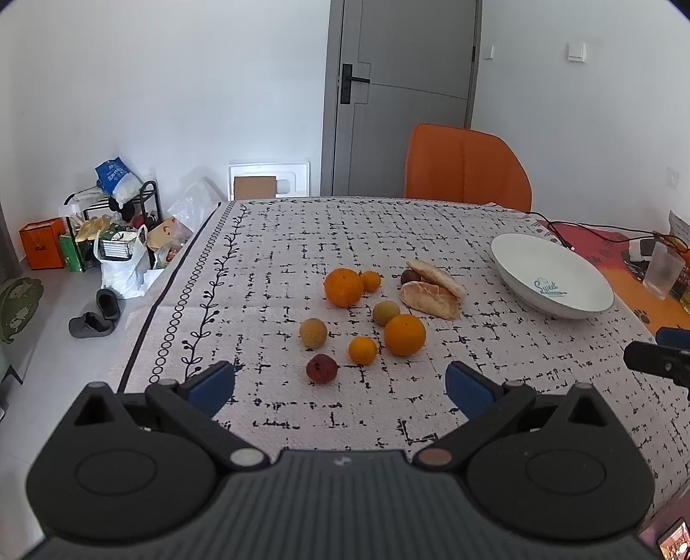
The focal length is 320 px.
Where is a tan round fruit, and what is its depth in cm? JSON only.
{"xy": [384, 312], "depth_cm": 32.0}
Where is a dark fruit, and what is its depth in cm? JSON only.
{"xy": [322, 368], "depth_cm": 25.3}
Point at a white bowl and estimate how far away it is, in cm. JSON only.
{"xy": [544, 273], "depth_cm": 43.3}
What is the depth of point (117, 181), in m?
1.421
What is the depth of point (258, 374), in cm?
25.9
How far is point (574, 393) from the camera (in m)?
0.074
